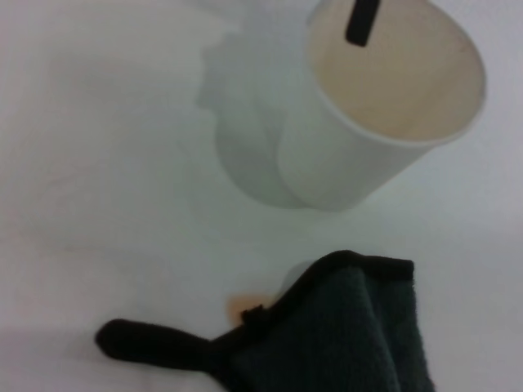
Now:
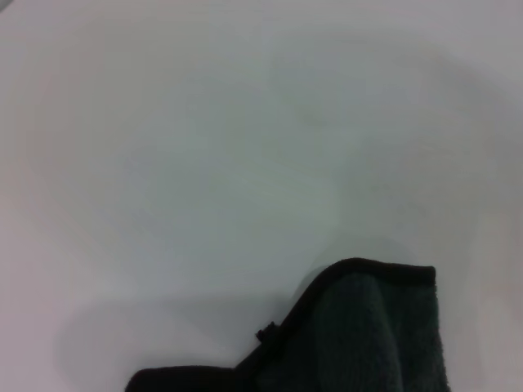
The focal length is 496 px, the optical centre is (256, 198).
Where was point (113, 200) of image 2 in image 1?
out of view
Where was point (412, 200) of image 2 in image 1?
[57, 238]
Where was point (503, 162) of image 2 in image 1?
[158, 166]
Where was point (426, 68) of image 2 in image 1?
[56, 72]
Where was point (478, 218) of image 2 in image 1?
[137, 238]
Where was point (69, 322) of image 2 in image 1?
out of view
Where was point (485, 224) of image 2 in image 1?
[146, 243]
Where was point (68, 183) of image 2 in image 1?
out of view
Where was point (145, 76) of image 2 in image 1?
out of view
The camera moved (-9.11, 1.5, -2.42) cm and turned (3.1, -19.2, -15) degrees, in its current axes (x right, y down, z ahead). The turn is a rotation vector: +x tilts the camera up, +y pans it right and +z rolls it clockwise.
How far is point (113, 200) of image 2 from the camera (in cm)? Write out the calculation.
Match in image 1: out of view, so can't triangulate
Depth by eye: about 24.6 cm
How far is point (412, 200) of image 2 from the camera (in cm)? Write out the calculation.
Match in image 1: (57, 238)
Lens distortion: small
Without the rotation = (57, 238) rotated by (-3.1, 19.2, 15) degrees = (224, 233)
Parallax in x = 224 - 412 = -188 px
Pixels from centre = 224 - 256 = -32 px
Depth = (focal length * move right - pixels from centre * move ahead) / parallax = (496 * (-9.11) - (-32) * (-2.42)) / (-188) = (-4518.56 - 77.44) / (-188) = -4596 / (-188) = 24.4 cm
